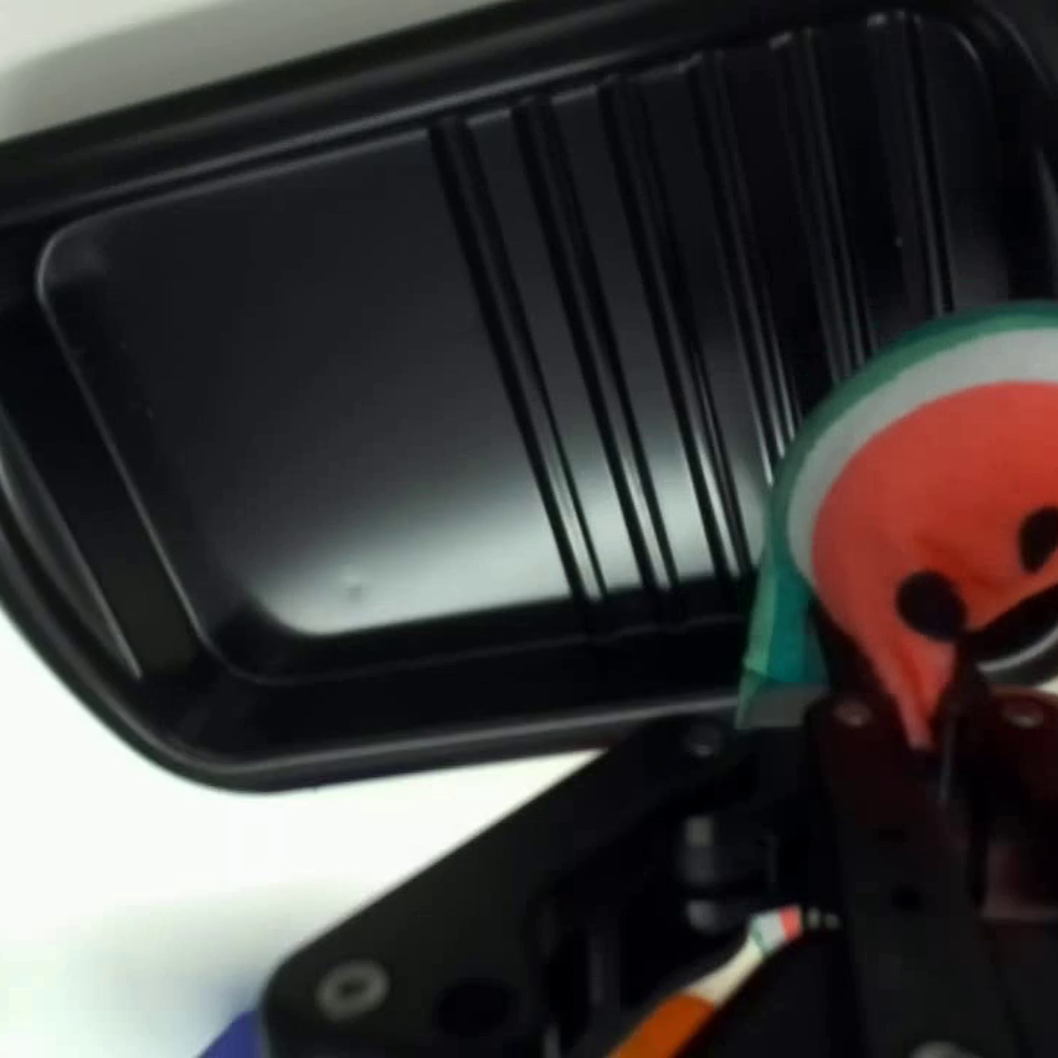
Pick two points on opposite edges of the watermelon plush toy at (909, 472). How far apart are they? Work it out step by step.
Real size ≈ 3.8 cm
Endpoints: (833, 395), (1032, 595)
Size in pixels = √((1032 − 833)² + (595 − 395)²) = 282 px
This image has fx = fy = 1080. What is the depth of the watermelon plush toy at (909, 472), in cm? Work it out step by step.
Distance from the camera = focal length × real size ÷ size in pixels = 1080 × 3.8 ÷ 282 = 14.6 cm
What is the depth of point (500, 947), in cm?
9.0
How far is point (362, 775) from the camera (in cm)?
26.2
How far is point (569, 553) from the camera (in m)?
0.254
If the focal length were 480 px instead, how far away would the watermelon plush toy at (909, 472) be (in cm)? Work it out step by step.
Distance from the camera = focal length × real size ÷ size in pixels = 480 × 3.8 ÷ 282 = 6.5 cm
